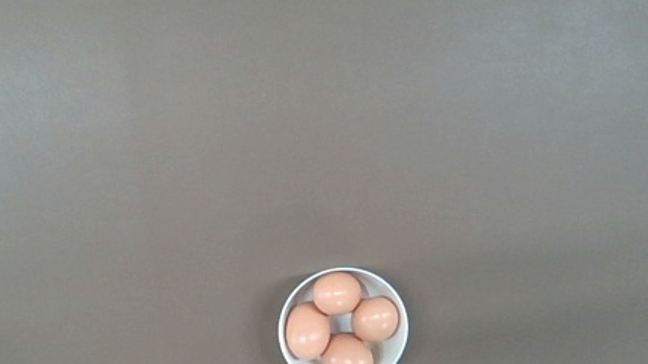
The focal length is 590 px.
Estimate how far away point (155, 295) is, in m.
0.579
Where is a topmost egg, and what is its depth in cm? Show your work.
Position in the image: (336, 292)
Opposite edges: (314, 294), (360, 294)
Size in the image = 360 − 314 = 46 px
Real size ≈ 4.2 cm
Distance = focal length × real size / size in the image = 590 × 4.2 / 46 = 53.9 cm
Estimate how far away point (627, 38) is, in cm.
53.4
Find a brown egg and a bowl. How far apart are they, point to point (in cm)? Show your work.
Brown egg: at (347, 360), depth ≈ 52.6 cm
Bowl: at (388, 352), depth ≈ 54.8 cm
Offset across the image ≈ 4.2 cm
Depth offset = 54.8 − 52.6 = 2.2 cm
Distance = √(offset across the image² + depth offset²) = √(4.2² + 2.2²) = 4.7 cm
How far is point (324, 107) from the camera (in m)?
0.546
